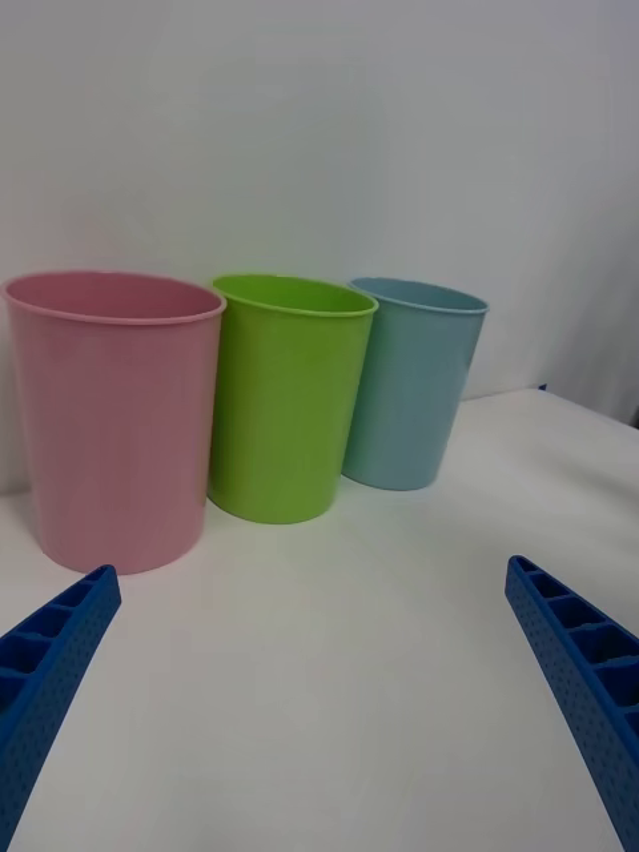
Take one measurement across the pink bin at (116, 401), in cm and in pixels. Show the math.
Physical span ≈ 14.2 cm
Edges: (23, 417), (210, 428)
Span in pixels = √((210 - 23)² + (428 - 417)²) = 187 px
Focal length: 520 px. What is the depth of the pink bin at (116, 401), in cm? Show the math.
Distance = focal length · physical span / span in pixels = 520 · 14.2 / 187 = 39.5 cm
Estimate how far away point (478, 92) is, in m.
0.664
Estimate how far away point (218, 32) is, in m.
0.462
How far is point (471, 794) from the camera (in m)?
0.310
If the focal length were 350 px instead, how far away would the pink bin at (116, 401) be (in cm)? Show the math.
Distance = focal length · physical span / span in pixels = 350 · 14.2 / 187 = 26.6 cm
